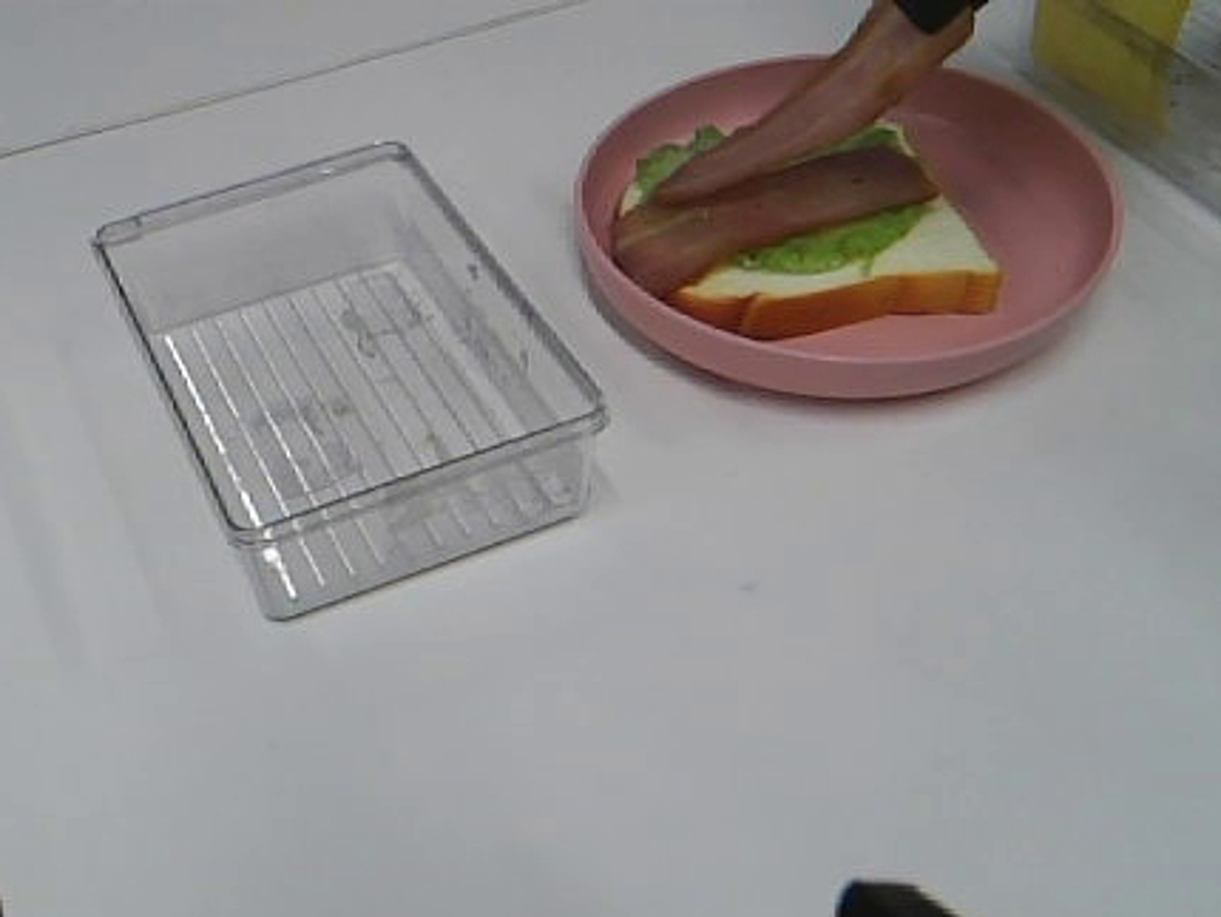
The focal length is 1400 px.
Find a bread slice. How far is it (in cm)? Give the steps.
Location: (941, 268)
Edge pixels: (673, 292), (985, 251)
Apparent size = sqrt((985 - 673)^2 + (292 - 251)^2) = 315 px
Actual size ≈ 12.0 cm
Depth = focal length * actual size / apparent size = 1400 * 12.0 / 315 = 53.3 cm
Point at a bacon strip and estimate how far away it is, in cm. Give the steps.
Location: (663, 248)
Edge pixels: (620, 263), (907, 156)
Apparent size = sqrt((907 - 620)^2 + (263 - 156)^2) = 306 px
Actual size ≈ 12.5 cm
Depth = focal length * actual size / apparent size = 1400 * 12.5 / 306 = 57.2 cm
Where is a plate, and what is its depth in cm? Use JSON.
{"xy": [1035, 191], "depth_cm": 57.9}
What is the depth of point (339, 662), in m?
0.462
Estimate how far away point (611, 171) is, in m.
0.602
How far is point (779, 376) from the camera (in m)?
0.515
